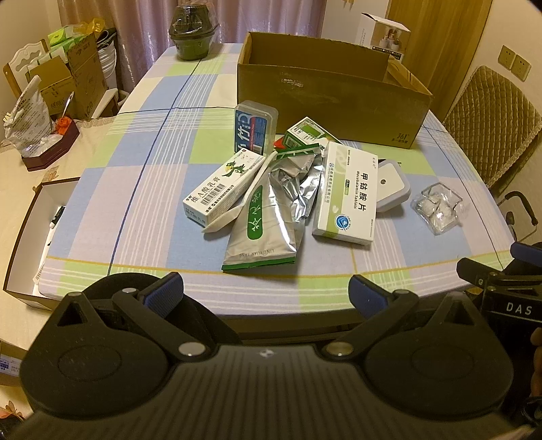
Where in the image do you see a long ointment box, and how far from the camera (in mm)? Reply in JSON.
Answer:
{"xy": [223, 186], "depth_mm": 300}

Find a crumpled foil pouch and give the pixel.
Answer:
(271, 210)

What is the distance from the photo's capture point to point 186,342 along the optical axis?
0.208 feet

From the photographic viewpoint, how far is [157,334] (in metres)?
0.06

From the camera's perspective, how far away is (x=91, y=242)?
27.2cm

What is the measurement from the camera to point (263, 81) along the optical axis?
0.33 meters

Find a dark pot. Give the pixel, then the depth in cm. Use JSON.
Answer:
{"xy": [192, 30], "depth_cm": 50.6}

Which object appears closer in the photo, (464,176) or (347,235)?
(347,235)

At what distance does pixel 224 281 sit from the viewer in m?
0.26

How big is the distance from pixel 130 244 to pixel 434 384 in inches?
12.52

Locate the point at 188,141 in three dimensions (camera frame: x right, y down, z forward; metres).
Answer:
(-0.136, -0.129, 0.387)

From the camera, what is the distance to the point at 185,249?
11.11 inches

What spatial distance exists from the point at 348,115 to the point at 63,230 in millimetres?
471

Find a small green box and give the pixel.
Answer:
(306, 134)

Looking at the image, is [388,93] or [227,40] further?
[227,40]

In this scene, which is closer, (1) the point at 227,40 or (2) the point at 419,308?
(2) the point at 419,308

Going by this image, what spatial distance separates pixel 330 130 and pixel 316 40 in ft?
0.76

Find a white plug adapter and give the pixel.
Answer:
(393, 186)

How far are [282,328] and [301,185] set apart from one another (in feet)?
0.56

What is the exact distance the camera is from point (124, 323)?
75mm

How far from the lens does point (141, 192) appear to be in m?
0.33

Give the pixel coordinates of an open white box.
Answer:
[26, 237]

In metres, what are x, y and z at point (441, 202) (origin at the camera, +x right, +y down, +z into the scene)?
(0.285, -0.030, 0.351)
